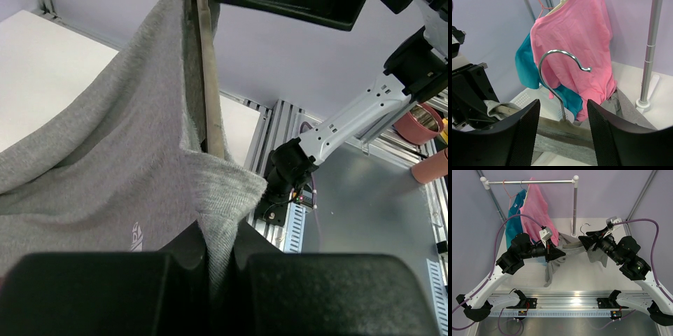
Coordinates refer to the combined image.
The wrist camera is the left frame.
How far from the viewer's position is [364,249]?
628 millimetres

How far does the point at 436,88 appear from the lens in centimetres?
42.7

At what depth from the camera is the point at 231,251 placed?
3.14 inches

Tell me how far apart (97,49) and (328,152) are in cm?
65.0

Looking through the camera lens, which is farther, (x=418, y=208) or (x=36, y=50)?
(x=418, y=208)

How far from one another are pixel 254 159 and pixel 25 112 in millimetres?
516

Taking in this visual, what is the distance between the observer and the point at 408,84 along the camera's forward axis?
1.435 feet

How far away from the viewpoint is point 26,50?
2.158 ft

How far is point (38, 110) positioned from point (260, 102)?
0.582 meters

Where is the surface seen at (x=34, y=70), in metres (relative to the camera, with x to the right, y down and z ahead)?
(-0.447, -0.235, 0.631)

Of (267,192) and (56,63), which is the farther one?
(56,63)

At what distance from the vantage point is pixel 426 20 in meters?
0.336

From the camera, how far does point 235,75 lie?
0.812 metres

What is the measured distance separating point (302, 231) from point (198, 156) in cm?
55.5

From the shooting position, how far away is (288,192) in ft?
2.048

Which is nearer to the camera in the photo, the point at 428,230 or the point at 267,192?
the point at 267,192

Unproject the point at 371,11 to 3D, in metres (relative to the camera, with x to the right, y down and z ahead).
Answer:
(0.323, -0.352, 0.597)
